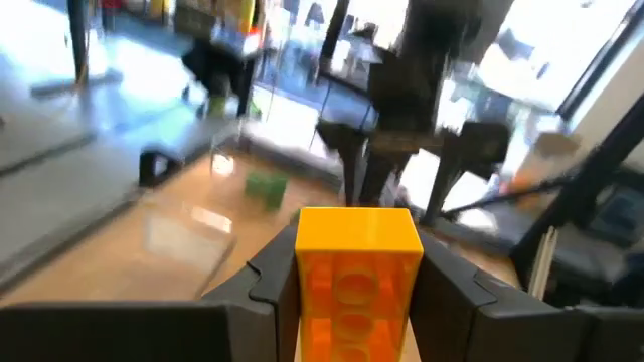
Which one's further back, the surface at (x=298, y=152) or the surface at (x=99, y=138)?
The surface at (x=99, y=138)
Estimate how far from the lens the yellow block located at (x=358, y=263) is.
8.0 centimeters
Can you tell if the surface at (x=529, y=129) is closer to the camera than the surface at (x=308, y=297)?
No
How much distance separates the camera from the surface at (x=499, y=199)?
67.3 centimeters
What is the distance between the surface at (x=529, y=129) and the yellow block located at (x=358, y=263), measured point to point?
364.7 centimeters
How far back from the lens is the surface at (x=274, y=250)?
8.3 centimeters
